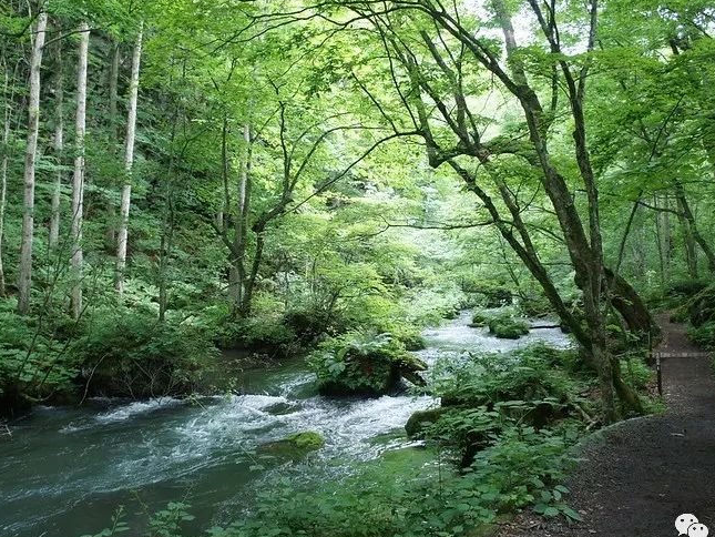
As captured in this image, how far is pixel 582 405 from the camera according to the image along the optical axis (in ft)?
24.6

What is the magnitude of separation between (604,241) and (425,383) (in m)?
14.6

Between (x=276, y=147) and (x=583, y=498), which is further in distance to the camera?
(x=276, y=147)

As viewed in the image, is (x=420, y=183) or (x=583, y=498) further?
(x=420, y=183)

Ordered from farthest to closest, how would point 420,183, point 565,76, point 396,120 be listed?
point 420,183, point 396,120, point 565,76

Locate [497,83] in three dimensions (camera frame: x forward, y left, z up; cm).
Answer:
(889, -240, 317)

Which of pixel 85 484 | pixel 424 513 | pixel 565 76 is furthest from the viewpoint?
pixel 85 484

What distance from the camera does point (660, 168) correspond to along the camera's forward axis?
5.79 metres

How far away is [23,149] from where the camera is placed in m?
16.5

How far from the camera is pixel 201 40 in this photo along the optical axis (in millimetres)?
12388

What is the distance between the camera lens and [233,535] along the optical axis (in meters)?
4.23

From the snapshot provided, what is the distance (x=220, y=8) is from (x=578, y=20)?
7.58 m

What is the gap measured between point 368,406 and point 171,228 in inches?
279

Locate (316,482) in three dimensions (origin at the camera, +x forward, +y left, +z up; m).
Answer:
(7.28, 0.56, -2.96)

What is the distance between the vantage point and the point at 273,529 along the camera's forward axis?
4.25 metres

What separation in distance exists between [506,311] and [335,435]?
13.9 meters

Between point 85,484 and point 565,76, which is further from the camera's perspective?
point 85,484

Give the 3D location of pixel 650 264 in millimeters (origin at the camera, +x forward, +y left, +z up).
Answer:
(27364, -15758, 206)

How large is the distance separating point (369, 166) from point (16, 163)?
42.4 ft

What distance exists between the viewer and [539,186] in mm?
8062

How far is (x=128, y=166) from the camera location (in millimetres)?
13286

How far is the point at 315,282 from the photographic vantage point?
18211mm

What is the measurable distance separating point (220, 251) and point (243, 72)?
516 cm
